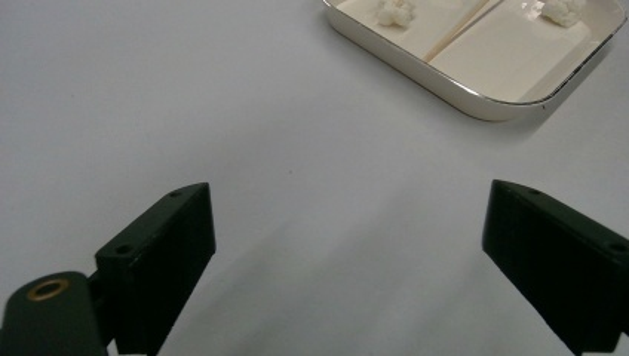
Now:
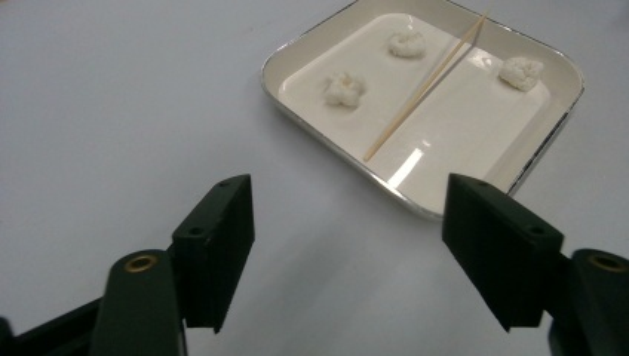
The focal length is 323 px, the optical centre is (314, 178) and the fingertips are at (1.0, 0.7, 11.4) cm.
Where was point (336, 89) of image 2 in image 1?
[389, 8]
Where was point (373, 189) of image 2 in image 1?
[437, 100]
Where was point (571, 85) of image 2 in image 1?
[608, 22]
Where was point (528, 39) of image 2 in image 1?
out of view
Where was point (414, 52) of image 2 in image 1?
out of view
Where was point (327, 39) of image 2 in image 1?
out of view
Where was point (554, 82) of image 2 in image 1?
[594, 19]
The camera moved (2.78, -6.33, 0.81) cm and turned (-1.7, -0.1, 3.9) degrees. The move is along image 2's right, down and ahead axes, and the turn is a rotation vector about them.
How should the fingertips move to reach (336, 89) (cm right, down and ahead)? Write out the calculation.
In image 1: (389, 8)
Lens distortion: small
Without the rotation = (389, 8) rotated by (1.7, 0.1, -3.9) degrees = (379, -9)
Disparity in y = -9 − 89 = -98 px
Pixels from centre = -9 − 178 = -187 px
Depth = (focal length × move down − pixels from centre × move ahead) / disparity = (323 × (-6.33) − (-187) × 0.81) / (-98) = (-2044.59 − (-151.47)) / (-98) = -1893.12 / (-98) = 19.3 cm
Right of the camera = (x − centre x) × depth / focal length = (336 − 314) × 19.3 / 323 = 1.3 cm
Down from the camera = (y − centre y) × depth / focal length = (89 − 178) × 19.3 / 323 = -5.3 cm
From the fingertips = (right, down, depth) − fingertips = (1.3, -5.3, 19.3) − (1.0, 0.7, 11.4) = (0.3, -6.0, 7.9) cm
Between the fingers? no
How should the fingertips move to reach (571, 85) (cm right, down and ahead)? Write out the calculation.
In image 1: (608, 22)
Lens distortion: small
Without the rotation = (608, 22) rotated by (1.7, 0.1, -3.9) degrees = (602, -10)
Disparity in y = -10 − 85 = -95 px
Pixels from centre = -10 − 178 = -188 px
Depth = (focal length × move down − pixels from centre × move ahead) / disparity = (323 × (-6.33) − (-188) × 0.81) / (-95) = (-2044.59 − (-152.28)) / (-95) = -1892.31 / (-95) = 19.9 cm
Right of the camera ≈ 16.0 cm
Down from the camera ≈ -5.8 cm
From the fingertips = (right, down, depth) − fingertips = (16.0, -5.8, 19.9) − (1.0, 0.7, 11.4) = (15.0, -6.5, 8.5) cm
Between the fingers? no
